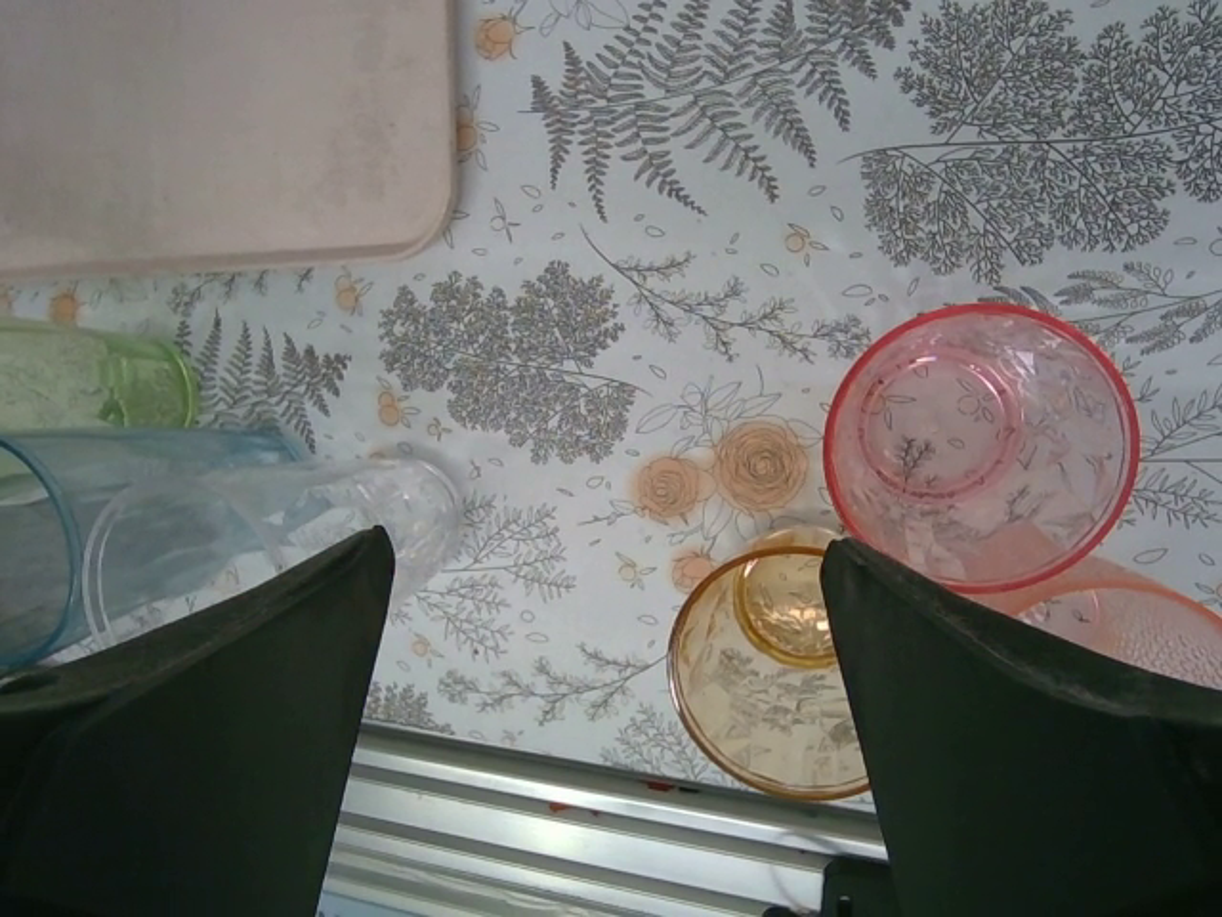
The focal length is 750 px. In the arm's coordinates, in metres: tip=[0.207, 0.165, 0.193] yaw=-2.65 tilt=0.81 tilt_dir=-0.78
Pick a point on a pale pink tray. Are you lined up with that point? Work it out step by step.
Pale pink tray: pixel (220, 125)
Spot straight below the gripper: (739, 456)
Gap right in the picture ≈ -0.257 m
Gap up in the picture ≈ 0.158 m
Picture right, in the arm's axes = (cos(yaw), sin(yaw)) = (cos(-2.65), sin(-2.65)) = (-0.882, -0.472)
Picture up, in the arm's axes = (-sin(yaw), cos(yaw)) = (0.472, -0.882)
Move = gap right × picture right + gap up × picture up = -0.257 × (-0.882, -0.472) + 0.158 × (0.472, -0.882) = (0.301, -0.018) m
Goal = tip + move = (0.207, 0.165) + (0.301, -0.018) = (0.508, 0.147) m
Distance to move = √(0.301² + (-0.018)²) = 0.302 m
Lined up (within 0.02 m)? 0.302 ≥ 0.02, so no
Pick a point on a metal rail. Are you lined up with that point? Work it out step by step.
Metal rail: pixel (575, 824)
Spot straight below the gripper: (739, 456)
Gap right in the picture ≈ -0.078 m
Gap up in the picture ≈ -0.185 m
Picture right, in the arm's axes = (cos(yaw), sin(yaw)) = (cos(-2.65), sin(-2.65)) = (-0.882, -0.472)
Picture up, in the arm's axes = (-sin(yaw), cos(yaw)) = (0.472, -0.882)
Move = gap right × picture right + gap up × picture up = -0.078 × (-0.882, -0.472) + (-0.185) × (0.472, -0.882) = (-0.019, 0.200) m
Goal = tip + move = (0.207, 0.165) + (-0.019, 0.200) = (0.188, 0.365) m
Distance to move = √((-0.019)² + 0.200²) = 0.201 m
Lined up (within 0.02 m)? 0.201 ≥ 0.02, so no
